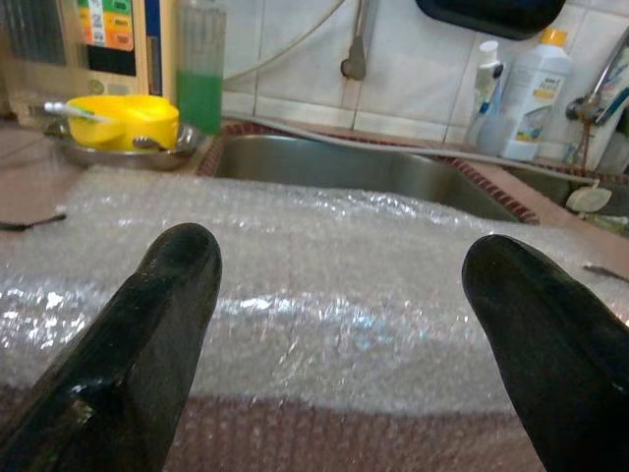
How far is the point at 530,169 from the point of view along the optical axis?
2.347 ft

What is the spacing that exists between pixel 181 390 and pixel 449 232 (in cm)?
30.0

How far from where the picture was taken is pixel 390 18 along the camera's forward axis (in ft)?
2.27

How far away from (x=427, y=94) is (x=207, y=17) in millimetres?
434

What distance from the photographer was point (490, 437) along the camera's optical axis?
0.932ft

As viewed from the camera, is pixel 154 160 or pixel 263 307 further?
pixel 154 160

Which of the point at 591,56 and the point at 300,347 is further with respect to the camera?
the point at 591,56

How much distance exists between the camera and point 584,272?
0.33 metres

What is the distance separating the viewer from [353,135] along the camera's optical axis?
2.402ft

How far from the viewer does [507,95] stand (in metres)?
0.74

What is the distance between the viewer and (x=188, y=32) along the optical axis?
511mm

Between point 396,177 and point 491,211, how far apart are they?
0.678 ft

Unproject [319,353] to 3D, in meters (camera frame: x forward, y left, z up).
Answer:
(0.242, -0.002, -0.073)

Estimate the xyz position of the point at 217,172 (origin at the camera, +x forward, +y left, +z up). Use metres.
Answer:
(0.520, 0.131, 0.082)

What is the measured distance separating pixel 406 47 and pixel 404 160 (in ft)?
0.68

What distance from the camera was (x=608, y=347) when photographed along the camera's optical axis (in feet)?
0.20

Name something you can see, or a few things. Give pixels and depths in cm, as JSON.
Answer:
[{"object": "wrap", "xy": [334, 296], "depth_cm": 24.8}]

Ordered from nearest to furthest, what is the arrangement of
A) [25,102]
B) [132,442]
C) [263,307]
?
[132,442] < [263,307] < [25,102]
